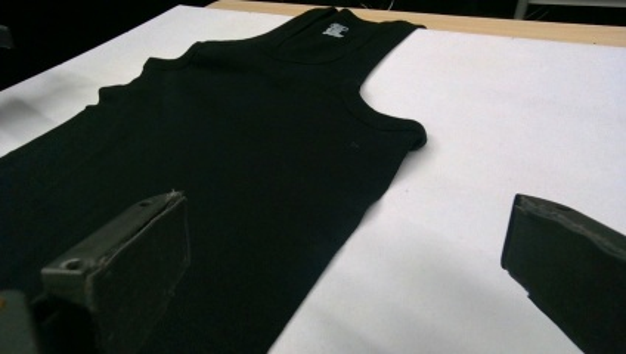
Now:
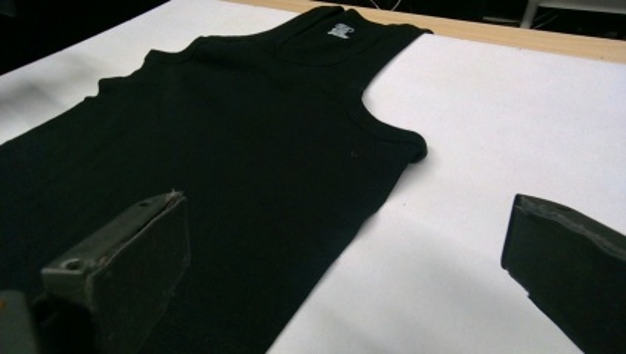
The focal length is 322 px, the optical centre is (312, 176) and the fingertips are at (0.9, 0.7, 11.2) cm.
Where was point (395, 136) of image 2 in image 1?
[394, 125]
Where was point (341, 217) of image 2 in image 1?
[345, 206]
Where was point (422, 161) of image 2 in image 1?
[422, 148]
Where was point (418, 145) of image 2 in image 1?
[417, 131]
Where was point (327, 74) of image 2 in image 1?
[324, 71]
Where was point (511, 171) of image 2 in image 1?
[511, 154]
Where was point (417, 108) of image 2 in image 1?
[414, 98]
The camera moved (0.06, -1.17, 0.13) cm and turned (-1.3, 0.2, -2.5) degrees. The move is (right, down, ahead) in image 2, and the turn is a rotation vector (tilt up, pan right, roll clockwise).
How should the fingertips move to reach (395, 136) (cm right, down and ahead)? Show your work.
Match in image 1: (394, 125)
Lens distortion: small
With the camera's turn undone = (394, 125) rotated by (1.3, -0.2, 2.5) degrees = (395, 121)
Shift in y = 121 − 136 = -15 px
Pixels from centre = 121 − 176 = -55 px
Depth = (focal length × move down − pixels from centre × move ahead) ÷ shift = (322 × (-1.17) − (-55) × 0.13) ÷ (-15) = (-376.74 − (-7.15)) ÷ (-15) = -369.59 ÷ (-15) = 24.6 cm
Right of the camera = (x − centre x) × depth ÷ focal length = (395 − 312) × 24.6 ÷ 322 = 6.3 cm
Down from the camera = (y − centre y) × depth ÷ focal length = (136 − 176) × 24.6 ÷ 322 = -3.1 cm
Offset = (right, down, depth) − fingertips = (6.3, -3.1, 24.6) − (0.9, 0.7, 11.2) = (5.4, -3.8, 13.4) cm
Between the fingers? no
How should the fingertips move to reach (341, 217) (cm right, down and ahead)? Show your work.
Match in image 1: (345, 206)
Lens distortion: small
With the camera's turn undone = (345, 206) rotated by (1.3, -0.2, 2.5) degrees = (343, 200)
Shift in y = 200 − 217 = -17 px
Pixels from centre = 200 − 176 = 24 px
Depth = (focal length × move down − pixels from centre × move ahead) ÷ shift = (322 × (-1.17) − 24 × 0.13) ÷ (-17) = (-376.74 − 3.12) ÷ (-17) = -379.86 ÷ (-17) = 22.3 cm
Right of the camera = (x − centre x) × depth ÷ focal length = (341 − 312) × 22.3 ÷ 322 = 2.0 cm
Down from the camera = (y − centre y) × depth ÷ focal length = (217 − 176) × 22.3 ÷ 322 = 2.8 cm
Offset = (right, down, depth) − fingertips = (2.0, 2.8, 22.3) − (0.9, 0.7, 11.2) = (1.1, 2.1, 11.1) cm
Between the fingers? no
